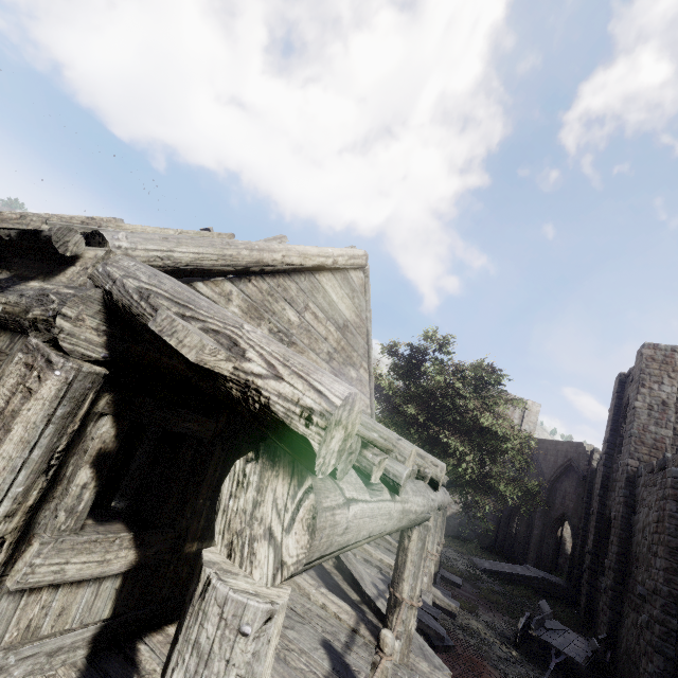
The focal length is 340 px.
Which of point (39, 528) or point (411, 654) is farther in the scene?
point (411, 654)

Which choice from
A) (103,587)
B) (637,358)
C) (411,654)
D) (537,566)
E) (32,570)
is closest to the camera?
(32,570)

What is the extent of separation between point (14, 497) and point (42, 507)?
59 cm

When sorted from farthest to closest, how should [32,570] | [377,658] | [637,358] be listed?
[637,358]
[377,658]
[32,570]

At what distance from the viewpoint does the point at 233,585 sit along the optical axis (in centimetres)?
136

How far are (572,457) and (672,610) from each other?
1780 centimetres

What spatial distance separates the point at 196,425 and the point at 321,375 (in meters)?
2.56

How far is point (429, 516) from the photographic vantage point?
190 inches

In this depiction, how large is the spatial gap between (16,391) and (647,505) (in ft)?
59.5

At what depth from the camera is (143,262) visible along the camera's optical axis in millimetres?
3098

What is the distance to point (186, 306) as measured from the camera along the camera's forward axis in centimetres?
217

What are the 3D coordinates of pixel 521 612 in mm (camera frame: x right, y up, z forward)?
(8204, -12294, 15219)

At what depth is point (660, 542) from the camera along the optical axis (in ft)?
33.2

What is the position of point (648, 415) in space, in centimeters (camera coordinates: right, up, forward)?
(1387, -344, 1517)

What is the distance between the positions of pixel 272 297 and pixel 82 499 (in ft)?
10.4

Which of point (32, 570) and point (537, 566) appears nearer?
point (32, 570)

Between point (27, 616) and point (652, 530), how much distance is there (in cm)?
1676

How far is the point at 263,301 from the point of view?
4.83 meters

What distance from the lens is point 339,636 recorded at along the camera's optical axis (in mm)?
4645

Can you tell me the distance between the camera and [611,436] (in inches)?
753

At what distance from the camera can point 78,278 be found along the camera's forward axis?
269 cm

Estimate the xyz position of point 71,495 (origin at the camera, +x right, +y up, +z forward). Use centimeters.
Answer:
(-208, -122, 264)

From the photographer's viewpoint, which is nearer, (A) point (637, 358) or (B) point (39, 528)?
(B) point (39, 528)
